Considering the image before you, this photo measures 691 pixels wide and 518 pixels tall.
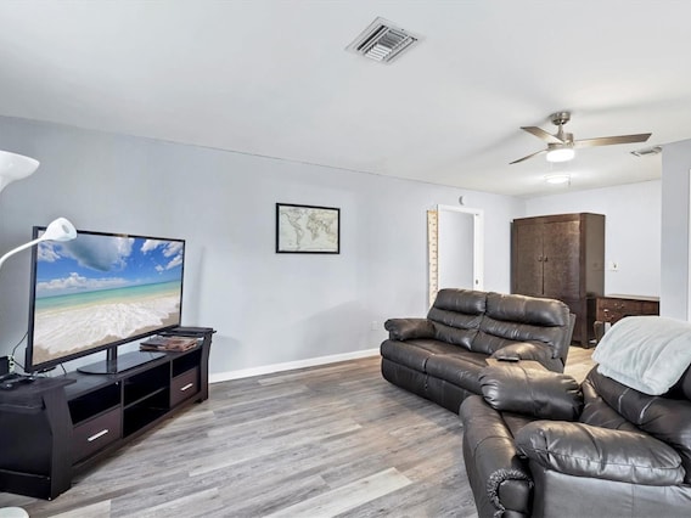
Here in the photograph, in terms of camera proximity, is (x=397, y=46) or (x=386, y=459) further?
(x=386, y=459)

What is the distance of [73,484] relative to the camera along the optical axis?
2.17m

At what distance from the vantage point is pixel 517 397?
81.5 inches

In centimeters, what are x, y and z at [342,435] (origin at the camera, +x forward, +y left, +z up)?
(277, 2, -132)

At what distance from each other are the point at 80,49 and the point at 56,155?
1.55 metres

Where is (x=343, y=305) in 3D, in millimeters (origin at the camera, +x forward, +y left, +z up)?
(4829, 22, -607)

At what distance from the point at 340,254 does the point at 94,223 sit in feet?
8.60

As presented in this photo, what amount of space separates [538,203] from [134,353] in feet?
22.3

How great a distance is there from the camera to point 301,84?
2.50 meters

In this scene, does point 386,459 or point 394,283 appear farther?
point 394,283

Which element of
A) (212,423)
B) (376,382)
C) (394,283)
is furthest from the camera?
(394,283)

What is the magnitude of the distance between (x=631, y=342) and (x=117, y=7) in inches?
116

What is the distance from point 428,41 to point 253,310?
315cm

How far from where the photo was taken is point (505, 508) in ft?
4.82

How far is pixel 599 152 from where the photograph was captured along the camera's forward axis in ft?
13.2

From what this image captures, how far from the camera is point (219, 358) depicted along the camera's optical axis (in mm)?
3984

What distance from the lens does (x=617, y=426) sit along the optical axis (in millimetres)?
1667

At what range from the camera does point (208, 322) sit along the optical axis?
391cm

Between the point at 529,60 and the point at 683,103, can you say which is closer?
the point at 529,60

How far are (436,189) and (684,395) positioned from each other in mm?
4505

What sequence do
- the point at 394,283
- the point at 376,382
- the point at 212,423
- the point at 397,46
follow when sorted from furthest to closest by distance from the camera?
the point at 394,283 > the point at 376,382 > the point at 212,423 > the point at 397,46

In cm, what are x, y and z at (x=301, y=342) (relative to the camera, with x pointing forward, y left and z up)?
(450, 53, -101)

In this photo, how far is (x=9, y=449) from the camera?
2105 mm
